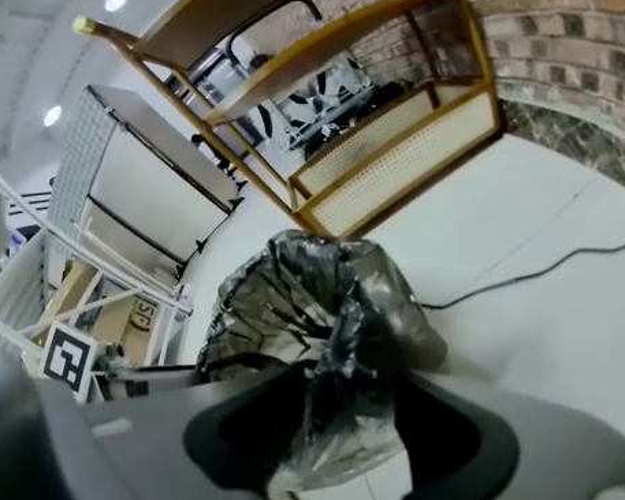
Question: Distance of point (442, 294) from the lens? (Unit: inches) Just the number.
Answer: 13.0

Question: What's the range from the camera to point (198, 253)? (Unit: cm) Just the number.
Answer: 207.7

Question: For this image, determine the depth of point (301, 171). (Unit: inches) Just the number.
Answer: 28.0

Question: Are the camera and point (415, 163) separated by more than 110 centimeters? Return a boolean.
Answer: False

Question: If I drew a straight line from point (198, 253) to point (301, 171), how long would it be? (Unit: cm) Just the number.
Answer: 180.4

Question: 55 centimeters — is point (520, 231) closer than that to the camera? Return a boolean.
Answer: True

